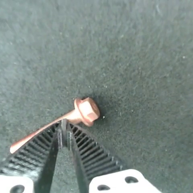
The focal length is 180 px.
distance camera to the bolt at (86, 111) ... 128 millimeters
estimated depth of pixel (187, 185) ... 175 millimeters
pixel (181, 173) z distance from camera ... 170 millimeters
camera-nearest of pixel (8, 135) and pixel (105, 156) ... pixel (105, 156)
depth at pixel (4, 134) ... 155 millimeters
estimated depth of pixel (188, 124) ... 153 millimeters
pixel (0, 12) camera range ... 120 millimeters
